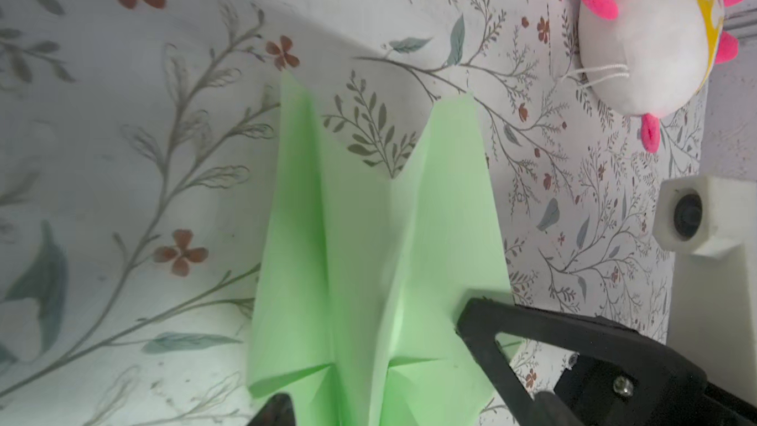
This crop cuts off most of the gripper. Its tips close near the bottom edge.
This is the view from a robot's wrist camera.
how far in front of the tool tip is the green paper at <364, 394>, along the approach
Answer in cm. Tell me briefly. 4cm forward.
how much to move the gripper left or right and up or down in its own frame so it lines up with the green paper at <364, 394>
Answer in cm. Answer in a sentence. It's 2cm left and 4cm down.
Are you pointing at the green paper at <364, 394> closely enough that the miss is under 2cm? Nope.
